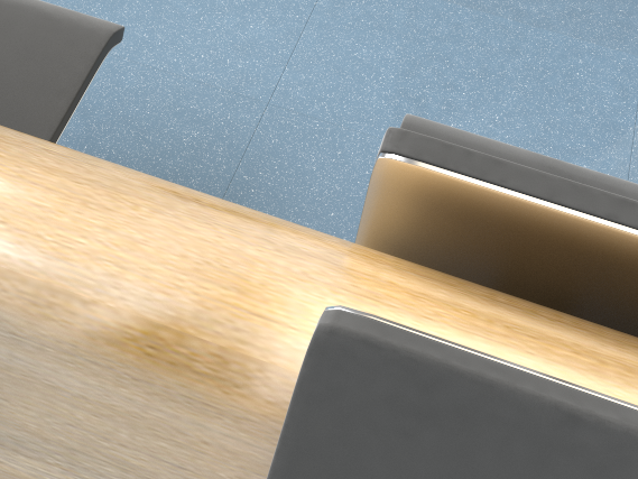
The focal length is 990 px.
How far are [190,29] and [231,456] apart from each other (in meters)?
1.47

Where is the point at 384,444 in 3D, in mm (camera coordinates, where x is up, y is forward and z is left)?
(-148, 734, -46)

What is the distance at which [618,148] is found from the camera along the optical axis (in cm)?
213

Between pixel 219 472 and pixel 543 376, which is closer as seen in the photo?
pixel 543 376

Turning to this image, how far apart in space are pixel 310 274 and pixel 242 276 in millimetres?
58

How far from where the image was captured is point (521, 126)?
83.7 inches

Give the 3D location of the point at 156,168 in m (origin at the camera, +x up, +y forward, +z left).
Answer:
(0.14, 1.91, 0.32)

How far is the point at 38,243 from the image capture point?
837 mm

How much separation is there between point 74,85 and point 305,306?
785mm

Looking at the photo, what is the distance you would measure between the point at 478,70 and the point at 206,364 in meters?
1.53

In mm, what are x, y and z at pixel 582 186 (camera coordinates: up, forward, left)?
(42, 811, -207)

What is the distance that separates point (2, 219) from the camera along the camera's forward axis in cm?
84

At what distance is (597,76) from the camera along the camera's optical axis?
2.25m

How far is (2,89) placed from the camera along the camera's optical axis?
1452 mm

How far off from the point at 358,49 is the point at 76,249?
1457 mm

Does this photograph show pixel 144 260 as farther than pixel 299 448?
Yes

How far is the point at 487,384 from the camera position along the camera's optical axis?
692 millimetres

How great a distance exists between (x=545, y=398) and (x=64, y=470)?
18.4 inches

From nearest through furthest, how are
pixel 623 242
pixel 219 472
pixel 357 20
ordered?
pixel 623 242, pixel 219 472, pixel 357 20

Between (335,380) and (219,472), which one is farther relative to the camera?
(219,472)

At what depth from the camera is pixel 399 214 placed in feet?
3.09

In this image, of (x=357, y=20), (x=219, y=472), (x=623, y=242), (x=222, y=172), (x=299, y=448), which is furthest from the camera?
(x=357, y=20)

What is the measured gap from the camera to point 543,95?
2.19 metres
